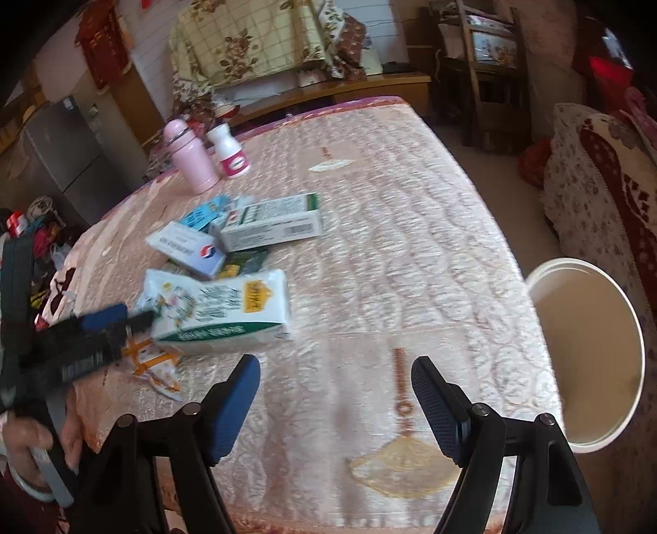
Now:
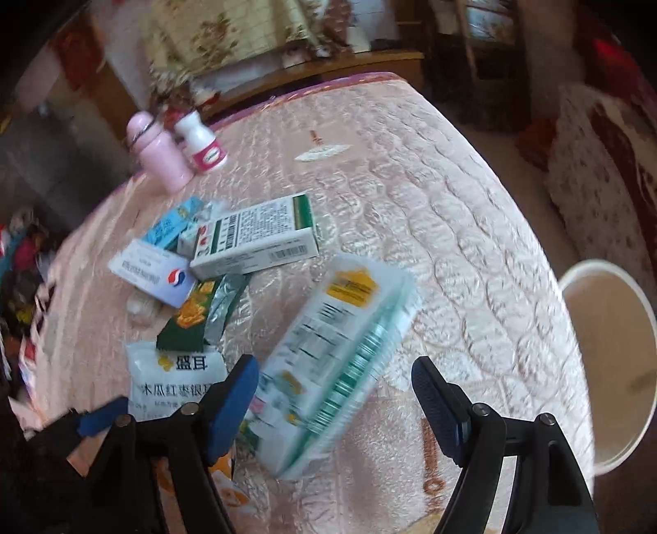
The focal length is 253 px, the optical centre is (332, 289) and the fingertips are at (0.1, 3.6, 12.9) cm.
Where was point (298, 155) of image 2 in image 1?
[311, 167]
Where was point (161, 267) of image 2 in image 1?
[195, 243]
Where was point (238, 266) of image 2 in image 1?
[259, 237]
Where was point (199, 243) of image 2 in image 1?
[229, 220]
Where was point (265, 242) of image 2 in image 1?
[282, 218]
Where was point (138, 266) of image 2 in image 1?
[175, 242]
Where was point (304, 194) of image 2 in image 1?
[314, 194]
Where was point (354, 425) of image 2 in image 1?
[341, 354]
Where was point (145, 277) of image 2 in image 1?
[181, 250]
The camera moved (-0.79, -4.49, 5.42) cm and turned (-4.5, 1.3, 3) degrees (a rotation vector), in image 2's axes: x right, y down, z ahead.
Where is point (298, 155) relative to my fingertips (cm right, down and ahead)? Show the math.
In image 1: (311, 167)
Lens distortion: noticeable, but triangulation still works here
Without the rotation = (311, 167) rotated by (4.5, -1.3, -3) degrees = (297, 143)
Disparity in y = 143 - 155 = -12 px
Pixels from centre = 143 - 289 = -146 px
Depth = (focal length * move down - pixels from centre * move ahead) / disparity = (253 * (-4.49) - (-146) * 5.42) / (-12) = (-1135.97 - (-791.32)) / (-12) = -344.65 / (-12) = 28.7 cm
Right of the camera ≈ -4.3 cm
Down from the camera ≈ -17.1 cm
From the fingertips = (right, down, depth) - fingertips = (-4.3, -17.1, 28.7) - (0.1, 3.6, 12.9) = (-4.4, -20.7, 15.8) cm
Would the fingertips close on that exact spot? no
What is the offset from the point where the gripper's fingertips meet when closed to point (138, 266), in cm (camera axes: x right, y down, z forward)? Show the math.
In image 1: (175, 242)
Lens distortion: too large to triangulate
Estimated depth ≈ 19.5 cm
Right of the camera ≈ -19.2 cm
Down from the camera ≈ -2.3 cm
From the fingertips = (right, down, depth) - fingertips = (-19.2, -2.3, 19.5) - (0.1, 3.6, 12.9) = (-19.3, -5.9, 6.6) cm
Would the fingertips close on that exact spot? no
